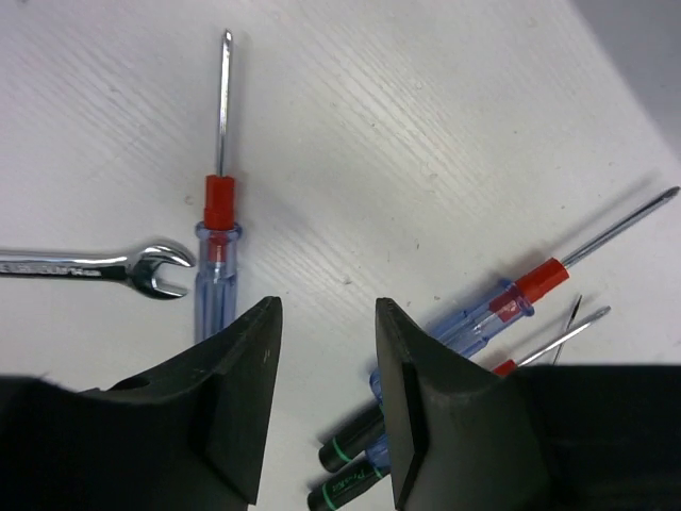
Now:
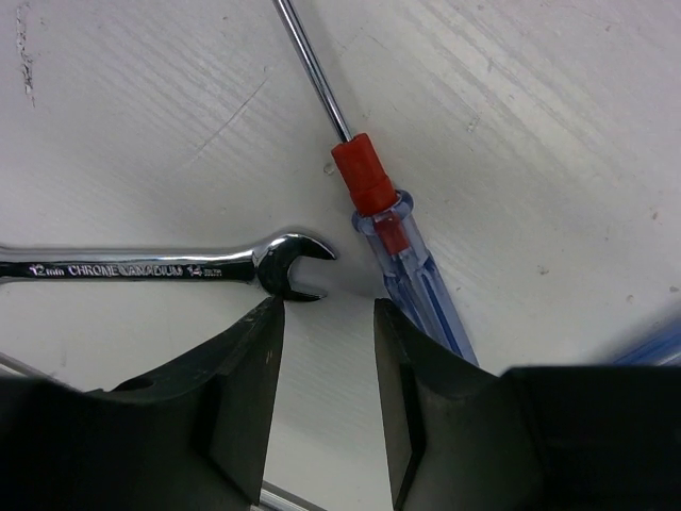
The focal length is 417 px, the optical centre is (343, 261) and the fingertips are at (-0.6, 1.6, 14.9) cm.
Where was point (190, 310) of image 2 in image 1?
[71, 303]
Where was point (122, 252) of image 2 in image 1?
[15, 254]
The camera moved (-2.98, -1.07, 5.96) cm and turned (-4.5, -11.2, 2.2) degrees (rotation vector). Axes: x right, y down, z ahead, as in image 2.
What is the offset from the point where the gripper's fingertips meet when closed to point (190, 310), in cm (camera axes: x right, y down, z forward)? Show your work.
In image 1: (71, 303)
Lens distortion: small
Corrected for the turn = (71, 303) rotated by (4.5, 11.2, -2.2) degrees = (177, 275)
Shift in y = 275 - 310 = -35 px
Pixels from centre = 275 - 261 = 14 px
Depth = (focal length * move down - pixels from centre * move ahead) / shift = (417 * (-1.07) - 14 * 5.96) / (-35) = (-446.19 - 83.44) / (-35) = -529.63 / (-35) = 15.1 cm
Right of the camera = (x - centre x) * depth / focal length = (190 - 343) * 15.1 / 417 = -5.5 cm
Down from the camera = (y - centre y) * depth / focal length = (310 - 261) * 15.1 / 417 = 1.8 cm
Offset = (right, down, depth) - fingertips = (-5.5, 1.8, 15.1) - (-0.6, 1.6, 14.9) = (-4.9, 0.2, 0.2) cm
Between the fingers? maybe
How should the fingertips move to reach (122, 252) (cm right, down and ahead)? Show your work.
In image 1: (15, 254)
Lens distortion: small
Corrected for the turn = (15, 254) rotated by (4.5, 11.2, -2.2) degrees = (129, 234)
Shift in y = 234 - 252 = -18 px
Pixels from centre = 234 - 261 = -27 px
Depth = (focal length * move down - pixels from centre * move ahead) / shift = (417 * (-1.07) - (-27) * 5.96) / (-18) = (-446.19 - (-160.92)) / (-18) = -285.27 / (-18) = 15.8 cm
Right of the camera = (x - centre x) * depth / focal length = (122 - 343) * 15.8 / 417 = -8.4 cm
Down from the camera = (y - centre y) * depth / focal length = (252 - 261) * 15.8 / 417 = -0.3 cm
Offset = (right, down, depth) - fingertips = (-8.4, -0.3, 15.8) - (-0.6, 1.6, 14.9) = (-7.8, -1.9, 0.9) cm
Between the fingers? no
